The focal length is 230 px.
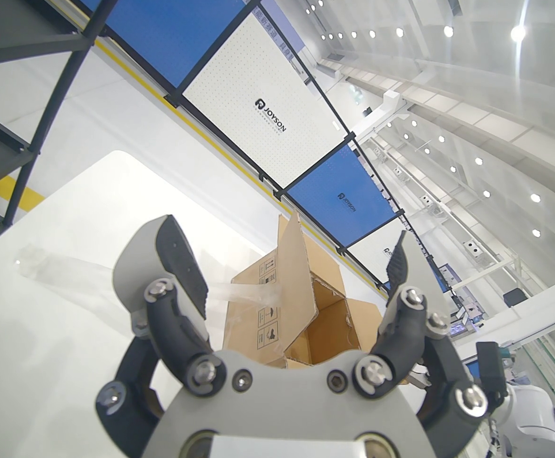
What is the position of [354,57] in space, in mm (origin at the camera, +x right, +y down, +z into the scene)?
(2400, -5431, 6654)

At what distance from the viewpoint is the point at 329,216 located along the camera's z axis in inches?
122.46

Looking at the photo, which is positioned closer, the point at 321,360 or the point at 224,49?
the point at 321,360

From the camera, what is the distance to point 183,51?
1.873 m

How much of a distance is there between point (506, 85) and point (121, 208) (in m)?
6.994

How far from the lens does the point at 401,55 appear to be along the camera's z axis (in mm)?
5656

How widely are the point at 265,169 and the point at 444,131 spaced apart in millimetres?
5853

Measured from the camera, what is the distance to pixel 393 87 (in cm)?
589.4

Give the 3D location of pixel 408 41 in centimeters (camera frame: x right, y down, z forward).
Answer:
(331.1, -477.1, 512.3)

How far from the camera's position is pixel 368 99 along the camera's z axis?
21.023ft

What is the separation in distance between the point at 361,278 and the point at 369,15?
6.899 meters

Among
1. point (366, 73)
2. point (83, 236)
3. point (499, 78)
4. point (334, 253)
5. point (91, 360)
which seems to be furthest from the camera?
point (366, 73)

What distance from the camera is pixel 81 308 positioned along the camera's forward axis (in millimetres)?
328

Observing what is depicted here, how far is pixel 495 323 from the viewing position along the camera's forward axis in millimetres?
4607

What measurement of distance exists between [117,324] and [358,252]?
3603 mm

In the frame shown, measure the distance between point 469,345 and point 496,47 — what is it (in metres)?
6.486

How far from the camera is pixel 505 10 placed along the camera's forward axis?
308.9 centimetres

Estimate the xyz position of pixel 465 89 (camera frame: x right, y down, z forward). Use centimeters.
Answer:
(454.1, -338.3, 483.3)

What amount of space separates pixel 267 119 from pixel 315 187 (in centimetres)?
99.4

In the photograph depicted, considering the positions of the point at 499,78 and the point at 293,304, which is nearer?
the point at 293,304

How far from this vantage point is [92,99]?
1389 mm

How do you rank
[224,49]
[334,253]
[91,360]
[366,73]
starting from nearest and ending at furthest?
[91,360]
[224,49]
[334,253]
[366,73]

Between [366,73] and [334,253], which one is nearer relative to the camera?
[334,253]
